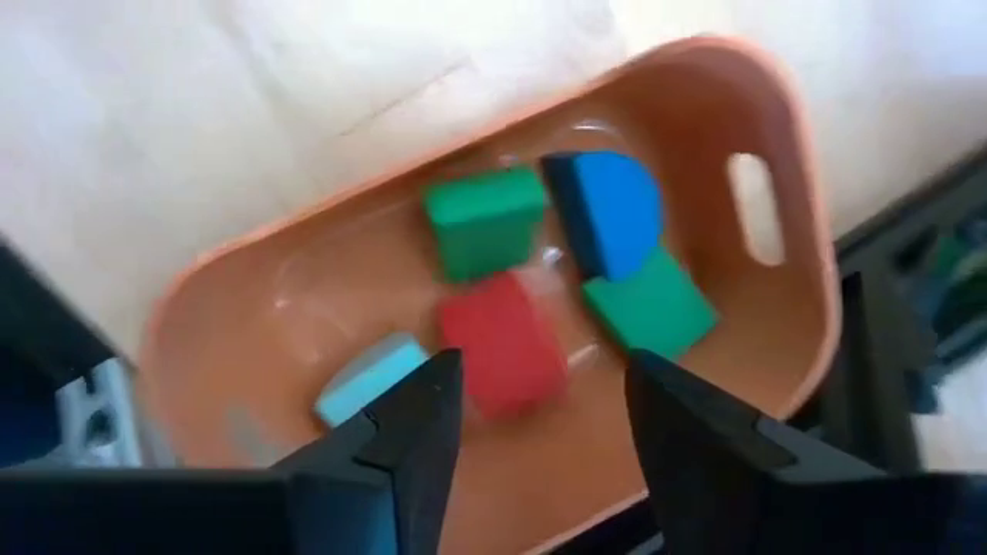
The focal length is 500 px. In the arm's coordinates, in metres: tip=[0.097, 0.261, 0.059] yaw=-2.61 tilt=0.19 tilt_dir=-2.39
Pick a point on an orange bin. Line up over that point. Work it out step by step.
Orange bin: at (296, 295)
Spot straight below the gripper: (500, 290)
Gap right in the image ≈ -0.063 m
Gap up in the image ≈ -0.002 m
Image right, in the arm's axes = (cos(yaw), sin(yaw)) = (cos(-2.61), sin(-2.61)) = (-0.862, -0.507)
Image up, in the arm's axes = (-sin(yaw), cos(yaw)) = (0.507, -0.862)
Move = gap right · image right + gap up · image up = -0.063 · (-0.862, -0.507) + (-0.002) · (0.507, -0.862) = (0.053, 0.034) m
New position = tip + move = (0.097, 0.261) + (0.053, 0.034) = (0.150, 0.295) m
Distance to move = √(0.053² + 0.034²) = 0.063 m
Lined up to begin with (within 0.02 m)? 0.063 ≥ 0.02, so no
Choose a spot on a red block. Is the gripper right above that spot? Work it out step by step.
Red block: at (491, 324)
Spot straight below the gripper: (500, 290)
Gap right in the image ≈ -0.003 m
Gap up in the image ≈ -0.010 m
Image right, in the arm's axes = (cos(yaw), sin(yaw)) = (cos(-2.61), sin(-2.61)) = (-0.862, -0.507)
Image up, in the arm's axes = (-sin(yaw), cos(yaw)) = (0.507, -0.862)
Move = gap right · image right + gap up · image up = -0.003 · (-0.862, -0.507) + (-0.010) · (0.507, -0.862) = (-0.002, 0.010) m
New position = tip + move = (0.097, 0.261) + (-0.002, 0.010) = (0.095, 0.271) m
Distance to move = √((-0.002)² + 0.010²) = 0.010 m
Lined up (within 0.02 m)? 0.010 < 0.02, so yes
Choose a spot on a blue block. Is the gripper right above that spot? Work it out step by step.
Blue block: at (602, 184)
Spot straight below the gripper: (500, 290)
Gap right in the image ≈ 0.026 m
Gap up in the image ≈ 0.033 m
Image right, in the arm's axes = (cos(yaw), sin(yaw)) = (cos(-2.61), sin(-2.61)) = (-0.862, -0.507)
Image up, in the arm's axes = (-sin(yaw), cos(yaw)) = (0.507, -0.862)
Move = gap right · image right + gap up · image up = 0.026 · (-0.862, -0.507) + 0.033 · (0.507, -0.862) = (-0.006, -0.042) m
New position = tip + move = (0.097, 0.261) + (-0.006, -0.042) = (0.091, 0.219) m
Distance to move = √((-0.006)² + (-0.042)²) = 0.042 m
Lined up (within 0.02 m)? 0.042 ≥ 0.02, so no
